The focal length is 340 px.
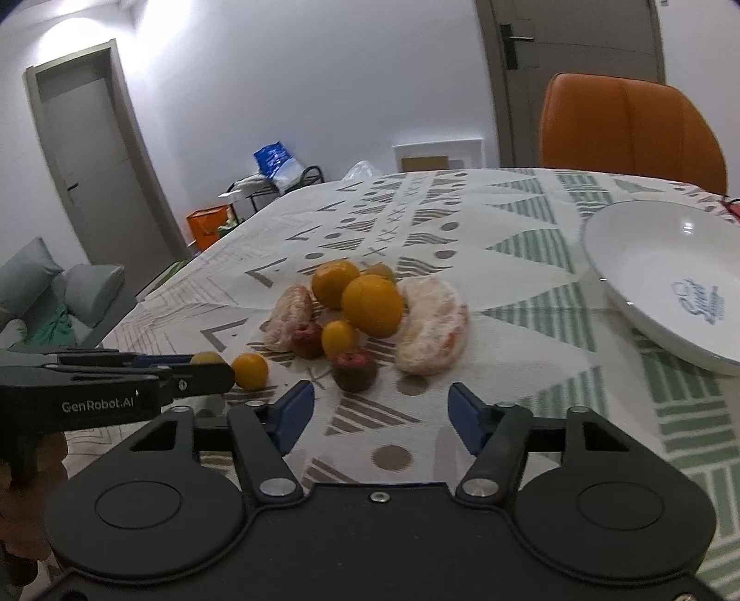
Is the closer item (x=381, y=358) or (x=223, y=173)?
(x=381, y=358)

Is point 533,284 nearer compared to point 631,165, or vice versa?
point 533,284

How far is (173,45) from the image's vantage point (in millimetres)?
1573

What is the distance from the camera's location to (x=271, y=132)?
184.7 cm

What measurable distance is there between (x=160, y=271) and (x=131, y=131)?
117.9cm

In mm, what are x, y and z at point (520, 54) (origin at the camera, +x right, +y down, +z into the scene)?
(632, -1135, 1158)

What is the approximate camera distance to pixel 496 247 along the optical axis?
28.5 cm

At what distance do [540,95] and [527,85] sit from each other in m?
0.075

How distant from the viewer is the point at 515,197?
0.369 meters

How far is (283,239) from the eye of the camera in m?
0.402

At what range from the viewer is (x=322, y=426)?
0.180 metres

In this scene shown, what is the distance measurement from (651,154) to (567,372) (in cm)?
71.8

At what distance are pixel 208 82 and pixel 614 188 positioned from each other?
2391mm

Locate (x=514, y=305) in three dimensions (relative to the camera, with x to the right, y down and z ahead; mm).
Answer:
(92, 0, 226)

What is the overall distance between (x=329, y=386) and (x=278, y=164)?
1.897 m

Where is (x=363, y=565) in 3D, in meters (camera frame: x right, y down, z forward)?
(-0.002, 0.037, 0.039)

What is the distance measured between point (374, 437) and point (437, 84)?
1.695 metres

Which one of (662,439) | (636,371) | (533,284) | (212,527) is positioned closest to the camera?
(212,527)

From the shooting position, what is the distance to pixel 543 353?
0.186 metres

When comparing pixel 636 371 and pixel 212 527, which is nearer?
pixel 212 527

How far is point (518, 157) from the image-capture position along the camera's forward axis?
1477 millimetres

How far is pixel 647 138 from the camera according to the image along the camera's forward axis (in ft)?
1.712

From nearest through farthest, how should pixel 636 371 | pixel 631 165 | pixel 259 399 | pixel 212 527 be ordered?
pixel 212 527, pixel 636 371, pixel 259 399, pixel 631 165
